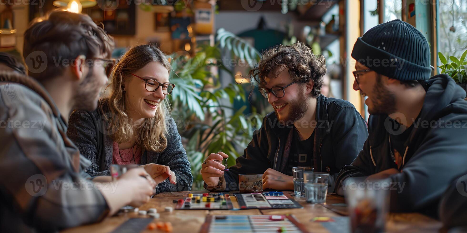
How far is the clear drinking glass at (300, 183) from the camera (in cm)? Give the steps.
Edge pixels: (302, 167), (302, 197)
Physical size ~ 12.3 cm
Apparent size = 197 - 167 = 30 px
Focal length ~ 360 px
Depth = focal length * physical size / apparent size = 360 * 12.3 / 30 = 147.6 cm
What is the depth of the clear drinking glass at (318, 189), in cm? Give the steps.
Edge pixels: (316, 172), (316, 203)
Physical size ~ 11.3 cm
Apparent size = 203 - 172 = 31 px
Depth = focal length * physical size / apparent size = 360 * 11.3 / 31 = 131.2 cm
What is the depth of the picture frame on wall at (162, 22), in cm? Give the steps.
Edge pixels: (161, 12), (161, 32)
Physical size ~ 31.0 cm
Apparent size = 32 - 12 = 20 px
Depth = focal length * physical size / apparent size = 360 * 31.0 / 20 = 558.0 cm
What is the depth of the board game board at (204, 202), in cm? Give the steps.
Edge pixels: (176, 202), (231, 202)
Physical size ~ 20.3 cm
Apparent size = 231 - 176 = 55 px
Depth = focal length * physical size / apparent size = 360 * 20.3 / 55 = 132.9 cm
